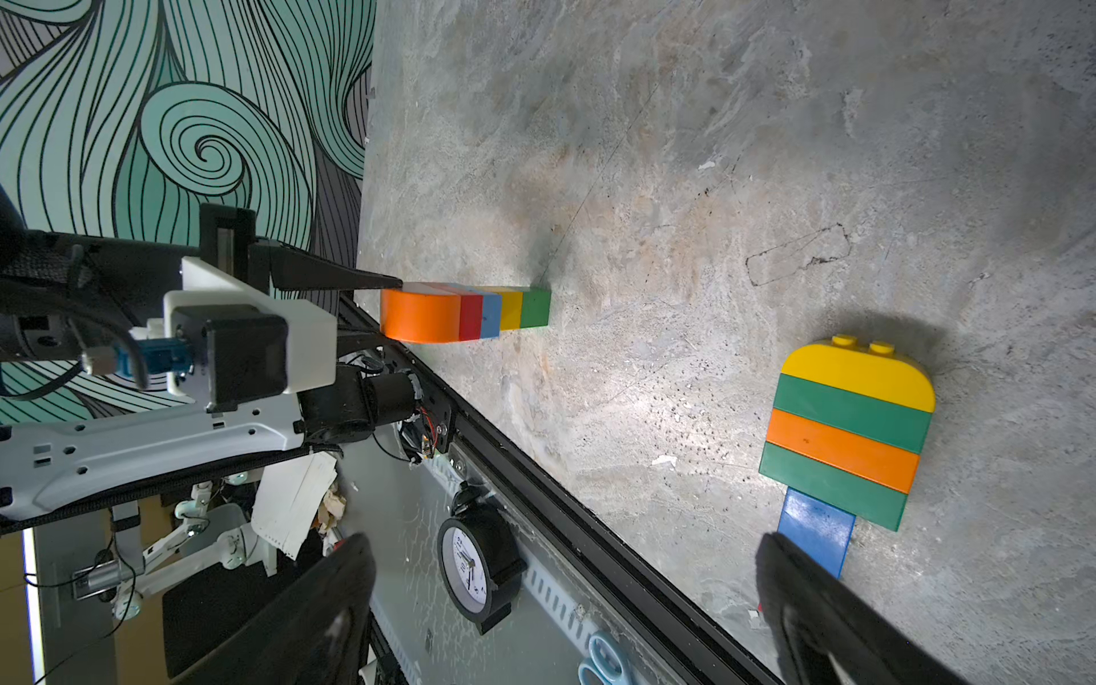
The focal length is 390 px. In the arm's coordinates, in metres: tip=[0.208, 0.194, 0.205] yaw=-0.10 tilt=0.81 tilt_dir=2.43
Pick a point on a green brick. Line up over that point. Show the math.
Green brick: pixel (858, 495)
Going straight down, the gripper lands at: (769, 415)
Gap right in the picture ~ 0.048 m
Gap up in the picture ~ -0.026 m
Picture right, in the arm's axes = (cos(yaw), sin(yaw)) = (cos(-0.10), sin(-0.10)) = (0.995, -0.100)
Picture up, in the arm's axes = (-sin(yaw), cos(yaw)) = (0.100, 0.995)
Move = gap right * picture right + gap up * picture up = 0.048 * (0.995, -0.100) + (-0.026) * (0.100, 0.995) = (0.045, -0.031) m
New position = tip + move = (0.208, 0.194) + (0.045, -0.031) = (0.253, 0.163) m
Distance to move = sqrt(0.045**2 + (-0.031)**2) = 0.055 m
Lined up before moving (within 0.02 m)? 0.055 >= 0.02, so no
